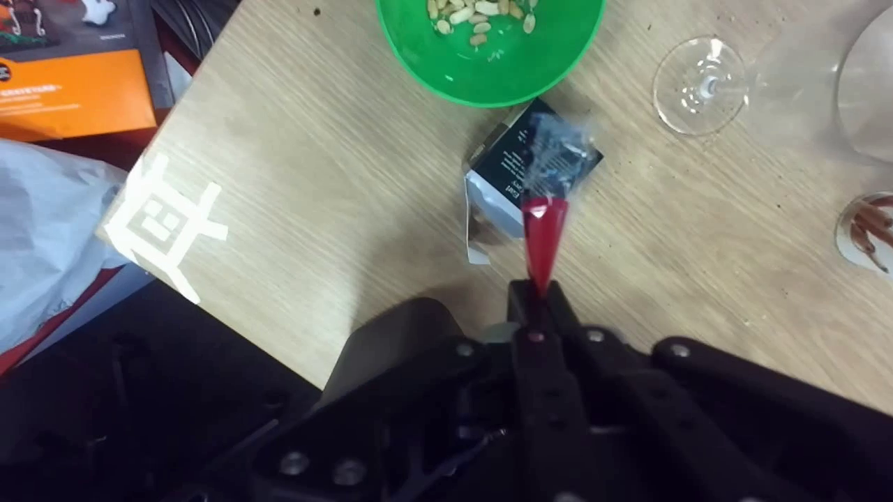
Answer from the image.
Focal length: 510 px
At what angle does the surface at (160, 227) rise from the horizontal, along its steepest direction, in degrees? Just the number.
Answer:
0
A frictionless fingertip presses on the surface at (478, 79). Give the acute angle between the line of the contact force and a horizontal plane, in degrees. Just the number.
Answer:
29
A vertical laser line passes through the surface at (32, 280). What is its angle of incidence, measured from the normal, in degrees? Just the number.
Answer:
36
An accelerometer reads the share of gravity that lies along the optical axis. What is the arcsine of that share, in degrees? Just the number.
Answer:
75
